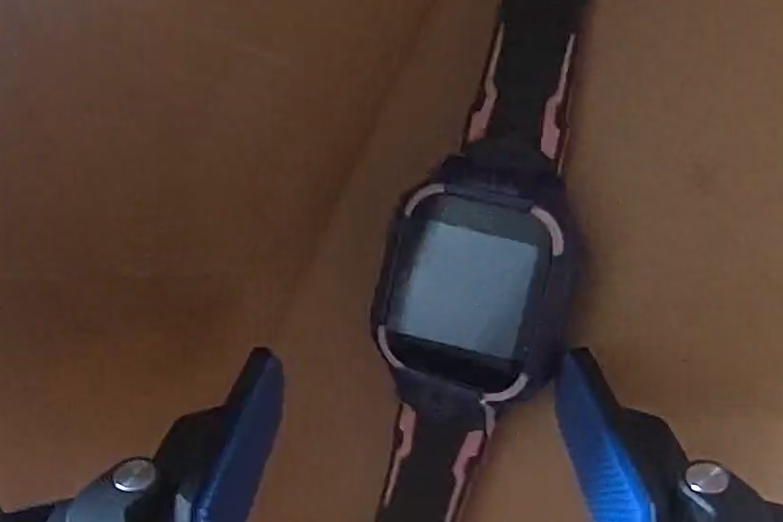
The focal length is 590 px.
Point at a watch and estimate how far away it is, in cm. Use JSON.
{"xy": [483, 248], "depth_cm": 11.8}
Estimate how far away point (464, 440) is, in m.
0.127
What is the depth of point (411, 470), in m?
0.131
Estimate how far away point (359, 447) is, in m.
0.151
